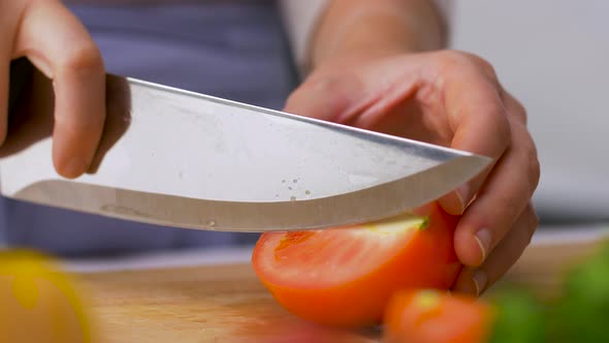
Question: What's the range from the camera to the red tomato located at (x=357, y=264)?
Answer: 378 millimetres

